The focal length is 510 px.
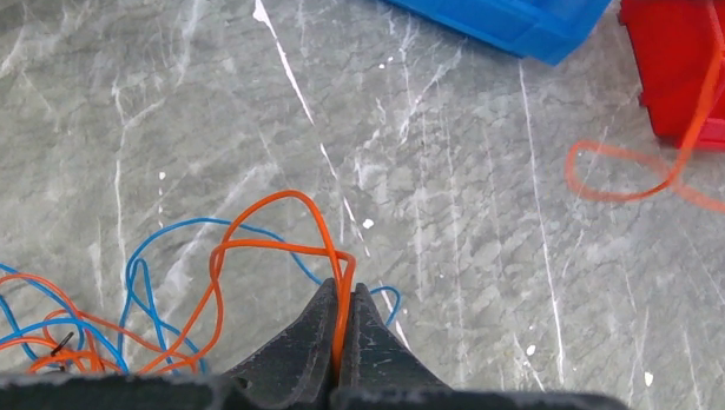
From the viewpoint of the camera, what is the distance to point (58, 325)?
0.835 feet

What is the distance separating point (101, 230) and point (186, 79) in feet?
0.351

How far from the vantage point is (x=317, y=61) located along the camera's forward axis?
35.9 centimetres

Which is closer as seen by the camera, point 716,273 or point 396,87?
point 396,87

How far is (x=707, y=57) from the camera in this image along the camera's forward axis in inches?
15.97

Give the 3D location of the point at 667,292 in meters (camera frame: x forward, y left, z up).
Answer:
(0.404, -0.248, -0.071)

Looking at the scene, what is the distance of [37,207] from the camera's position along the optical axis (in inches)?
10.59

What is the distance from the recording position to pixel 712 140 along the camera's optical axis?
43.2cm

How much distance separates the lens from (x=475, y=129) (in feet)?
1.275

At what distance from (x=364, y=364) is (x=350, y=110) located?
286mm

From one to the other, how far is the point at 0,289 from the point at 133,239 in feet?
0.216

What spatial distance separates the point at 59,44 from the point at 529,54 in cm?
31.8

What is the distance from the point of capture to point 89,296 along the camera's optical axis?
264 mm

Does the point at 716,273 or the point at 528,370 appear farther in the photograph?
the point at 716,273

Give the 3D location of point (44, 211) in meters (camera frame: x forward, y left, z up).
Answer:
(0.270, 0.169, -0.004)

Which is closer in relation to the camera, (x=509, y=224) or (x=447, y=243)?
(x=447, y=243)

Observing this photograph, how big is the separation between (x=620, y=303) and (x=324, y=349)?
360 mm

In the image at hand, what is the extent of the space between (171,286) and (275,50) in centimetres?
17.2

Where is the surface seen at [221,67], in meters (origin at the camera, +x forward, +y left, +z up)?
(0.332, 0.091, 0.088)

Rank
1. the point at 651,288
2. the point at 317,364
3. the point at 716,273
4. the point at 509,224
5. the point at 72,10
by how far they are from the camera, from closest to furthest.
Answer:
the point at 317,364 → the point at 72,10 → the point at 509,224 → the point at 651,288 → the point at 716,273

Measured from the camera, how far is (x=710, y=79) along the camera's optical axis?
15.92 inches

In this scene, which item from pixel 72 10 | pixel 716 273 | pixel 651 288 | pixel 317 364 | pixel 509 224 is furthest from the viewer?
pixel 716 273

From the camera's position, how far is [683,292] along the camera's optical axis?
0.410m
